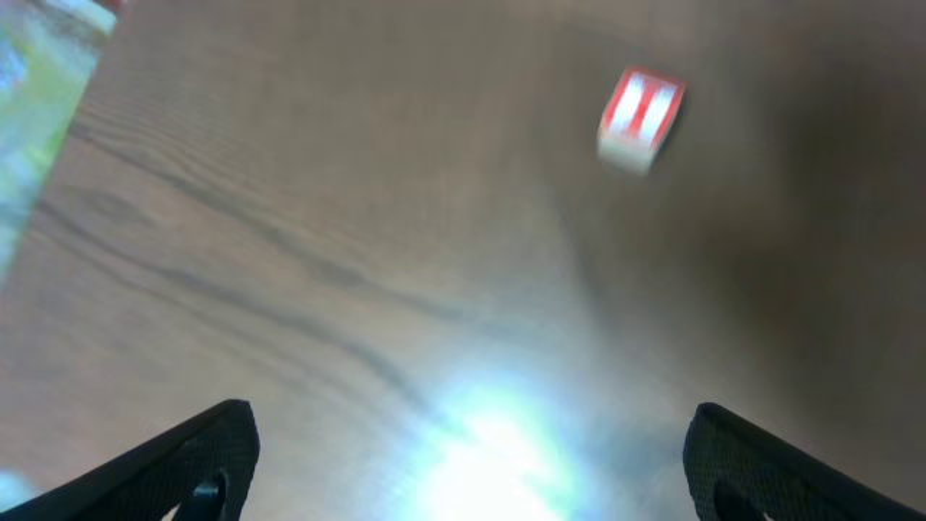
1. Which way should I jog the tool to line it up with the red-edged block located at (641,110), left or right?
right
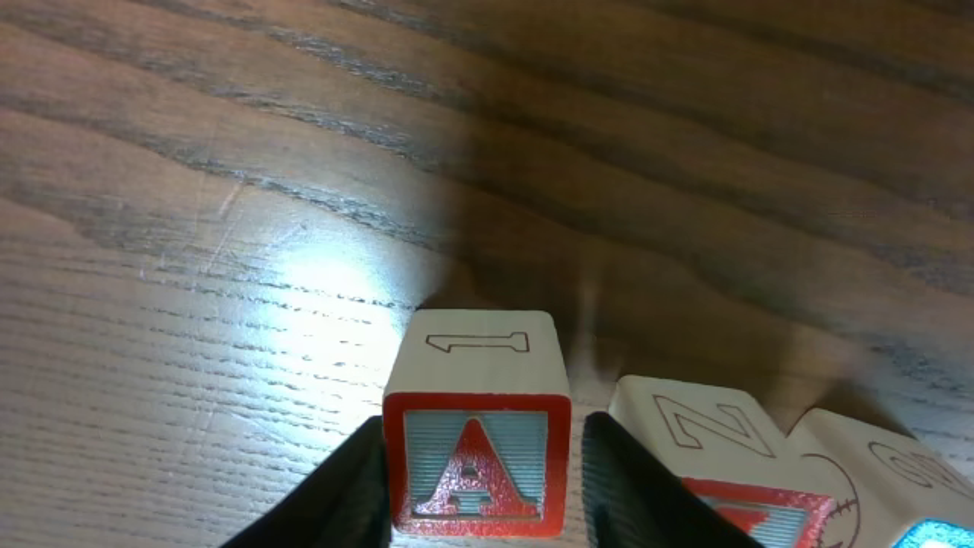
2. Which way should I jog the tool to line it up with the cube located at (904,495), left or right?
right
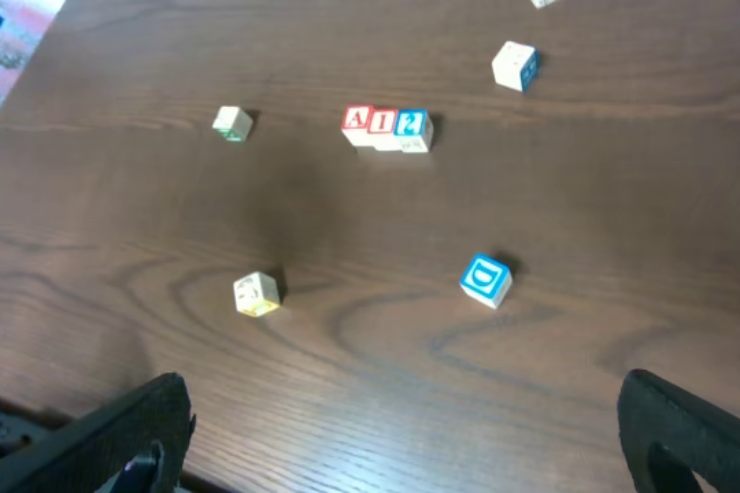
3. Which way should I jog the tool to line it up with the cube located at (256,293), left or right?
left
